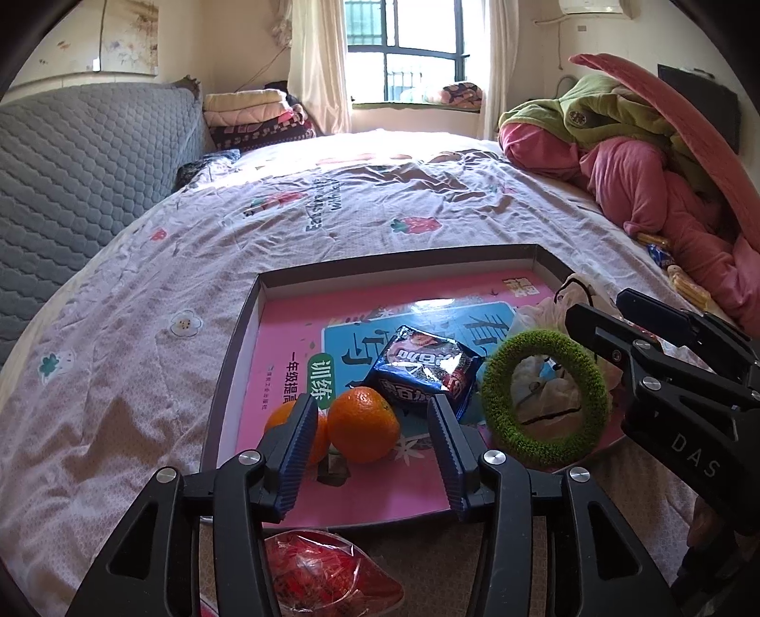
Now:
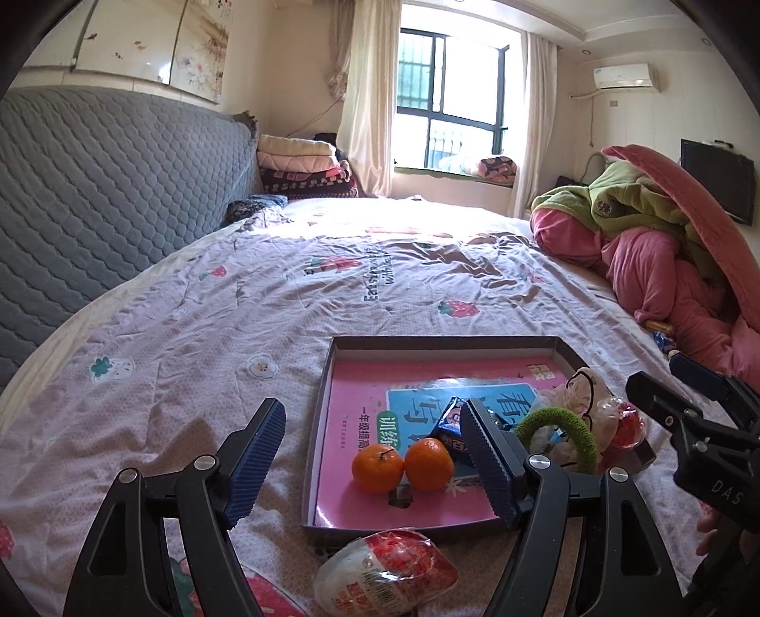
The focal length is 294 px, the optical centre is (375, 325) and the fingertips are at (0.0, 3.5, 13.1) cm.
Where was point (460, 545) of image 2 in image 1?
[415, 538]
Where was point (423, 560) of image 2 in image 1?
[334, 581]
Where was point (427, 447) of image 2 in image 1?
[351, 403]
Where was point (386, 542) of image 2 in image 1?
[282, 552]
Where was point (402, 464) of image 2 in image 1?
[324, 426]
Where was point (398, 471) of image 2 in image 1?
[322, 436]
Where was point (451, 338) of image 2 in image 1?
[401, 254]
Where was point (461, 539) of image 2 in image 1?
[416, 531]
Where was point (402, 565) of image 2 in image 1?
[299, 591]
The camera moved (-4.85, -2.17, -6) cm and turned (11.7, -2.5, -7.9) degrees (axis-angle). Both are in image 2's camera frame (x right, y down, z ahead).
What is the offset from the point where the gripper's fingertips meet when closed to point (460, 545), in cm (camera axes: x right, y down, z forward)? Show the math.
In image 1: (415, 538)
Lens distortion: too large to triangulate
Depth: about 15.2 cm
Right of the camera: about 5.7 cm
Down from the camera: about 14.9 cm
Offset = (right, down, depth) - fingertips = (5.7, 14.9, 15.2) - (0.0, 3.5, 13.1) = (5.7, 11.4, 2.1) cm
Would closing now pinch that exact spot? no
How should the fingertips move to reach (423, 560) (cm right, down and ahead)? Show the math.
In image 1: (334, 581)
Lens distortion: large, but it has little effect on this depth
Corrected for the turn = (334, 581) rotated by (-11.7, 2.5, 7.9) degrees = (291, 698)
Disparity in y = 698 - 560 = 138 px
Pixels from centre = 698 - 325 = 373 px
Depth = (focal length * move down - pixels from centre * move ahead) / disparity = (294 * (-2.17) - 373 * (-6)) / 138 = (-637.98 - (-2238)) / 138 = 1600.02 / 138 = 11.6 cm
Right of the camera: about 2.5 cm
Down from the camera: about 12.3 cm
Offset = (right, down, depth) - fingertips = (2.5, 12.3, 11.6) - (0.0, 3.5, 13.1) = (2.5, 8.8, -1.5) cm
Would closing now pinch that exact spot? no
